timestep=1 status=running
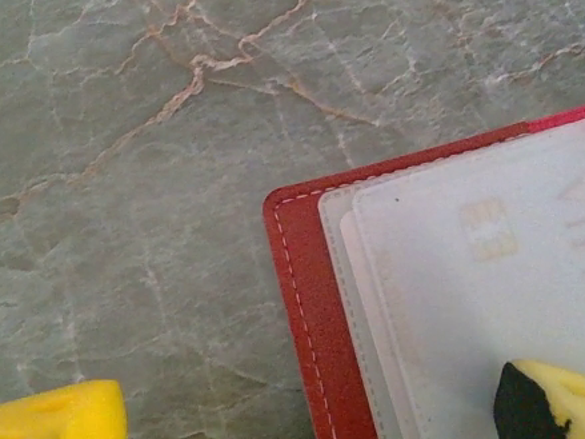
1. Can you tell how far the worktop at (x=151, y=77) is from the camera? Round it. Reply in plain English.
Estimated at 5 inches.
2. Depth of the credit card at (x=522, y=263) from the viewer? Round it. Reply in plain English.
That's 4 inches.
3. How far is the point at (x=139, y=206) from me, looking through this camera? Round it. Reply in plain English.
Somewhere near 5 inches.
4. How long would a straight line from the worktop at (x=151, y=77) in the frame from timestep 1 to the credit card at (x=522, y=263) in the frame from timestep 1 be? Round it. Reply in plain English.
Around 4 inches, point to point.
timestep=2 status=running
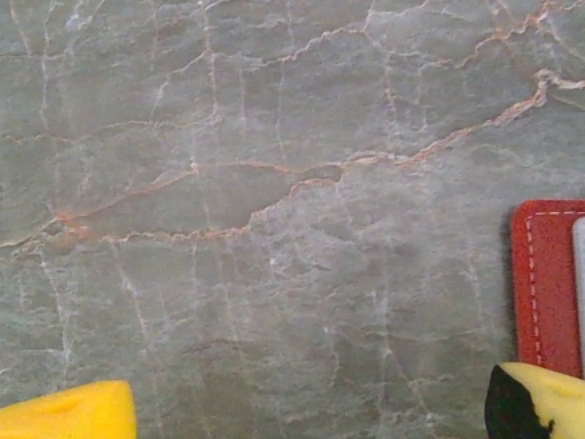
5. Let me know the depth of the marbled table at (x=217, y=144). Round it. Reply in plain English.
That's 5 inches.
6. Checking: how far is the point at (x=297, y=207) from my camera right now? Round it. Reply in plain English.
5 inches, roughly.
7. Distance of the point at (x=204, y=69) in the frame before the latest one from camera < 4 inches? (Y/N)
N
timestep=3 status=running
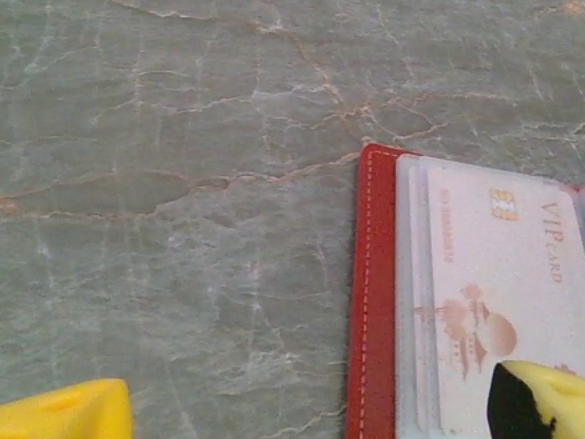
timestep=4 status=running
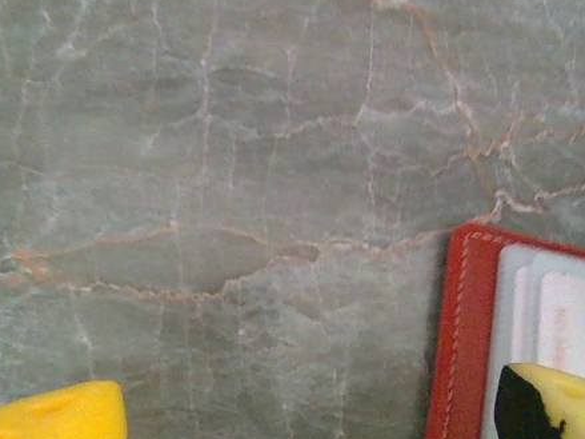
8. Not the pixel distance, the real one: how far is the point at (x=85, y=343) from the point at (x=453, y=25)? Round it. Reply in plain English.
Roughly 5 inches.
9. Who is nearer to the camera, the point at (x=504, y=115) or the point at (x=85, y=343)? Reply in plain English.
It looks like the point at (x=85, y=343) is nearer.
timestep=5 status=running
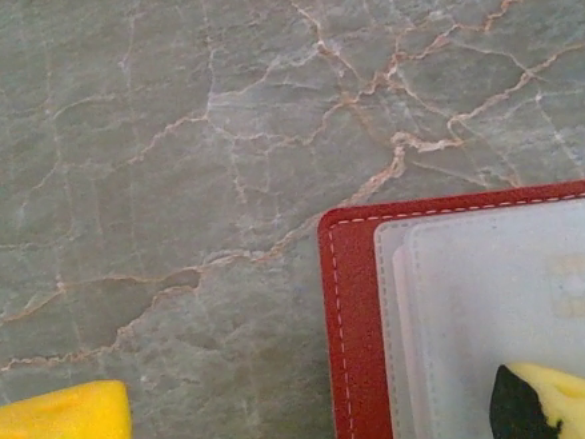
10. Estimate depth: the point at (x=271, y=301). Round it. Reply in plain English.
Looks like 5 inches.
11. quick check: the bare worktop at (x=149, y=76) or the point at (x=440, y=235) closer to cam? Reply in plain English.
The nearer one is the point at (x=440, y=235).
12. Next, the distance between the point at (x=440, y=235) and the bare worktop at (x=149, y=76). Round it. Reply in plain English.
Looks like 3 inches.
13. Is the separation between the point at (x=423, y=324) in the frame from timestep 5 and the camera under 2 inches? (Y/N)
N
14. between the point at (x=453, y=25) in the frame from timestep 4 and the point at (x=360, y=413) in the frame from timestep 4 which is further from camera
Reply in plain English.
The point at (x=453, y=25) in the frame from timestep 4 is farther.
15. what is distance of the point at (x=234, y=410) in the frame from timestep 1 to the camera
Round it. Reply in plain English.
Depth: 4 inches.
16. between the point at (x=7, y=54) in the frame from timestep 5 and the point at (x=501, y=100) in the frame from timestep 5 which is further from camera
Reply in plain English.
The point at (x=7, y=54) in the frame from timestep 5 sits farther back.
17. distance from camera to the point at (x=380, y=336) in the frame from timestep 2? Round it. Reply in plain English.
5 inches, roughly.
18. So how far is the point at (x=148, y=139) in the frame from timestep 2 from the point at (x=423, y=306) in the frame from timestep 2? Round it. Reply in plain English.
They're about 3 inches apart.
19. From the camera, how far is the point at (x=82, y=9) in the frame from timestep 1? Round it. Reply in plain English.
Depth: 5 inches.
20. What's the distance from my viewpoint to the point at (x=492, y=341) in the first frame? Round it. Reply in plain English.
4 inches.
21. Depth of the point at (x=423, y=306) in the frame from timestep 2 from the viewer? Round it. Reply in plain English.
The depth is 5 inches.
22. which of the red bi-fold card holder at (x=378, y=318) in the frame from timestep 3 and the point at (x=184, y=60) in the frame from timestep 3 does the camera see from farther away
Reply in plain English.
The more distant is the point at (x=184, y=60) in the frame from timestep 3.
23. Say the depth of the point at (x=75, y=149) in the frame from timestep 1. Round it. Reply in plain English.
Roughly 5 inches.
